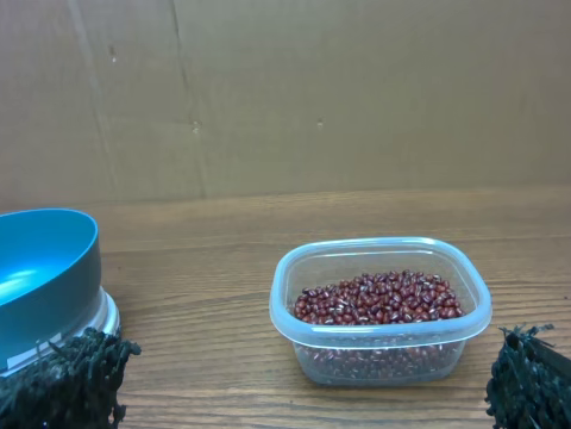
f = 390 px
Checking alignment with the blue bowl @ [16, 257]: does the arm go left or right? Left
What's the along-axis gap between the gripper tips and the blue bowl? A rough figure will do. 24cm
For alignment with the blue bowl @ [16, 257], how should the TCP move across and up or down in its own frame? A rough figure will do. Left: 29cm, down: 12cm
